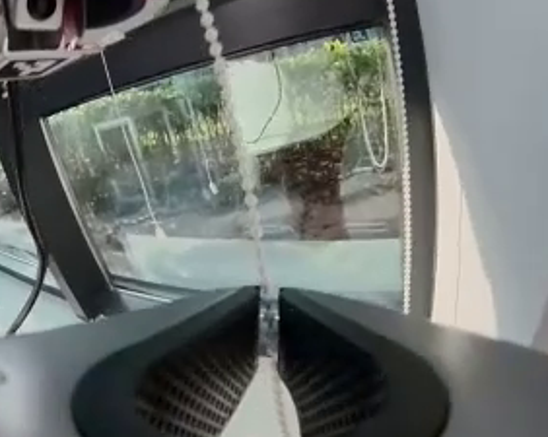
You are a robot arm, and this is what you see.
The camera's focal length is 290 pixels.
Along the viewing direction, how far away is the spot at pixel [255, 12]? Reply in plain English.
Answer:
The spot at pixel [255, 12] sits 30.6 centimetres from the camera.
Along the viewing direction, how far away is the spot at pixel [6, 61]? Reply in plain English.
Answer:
The spot at pixel [6, 61] sits 10.7 centimetres from the camera.
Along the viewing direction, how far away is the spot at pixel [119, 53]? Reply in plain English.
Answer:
The spot at pixel [119, 53] sits 39.1 centimetres from the camera.
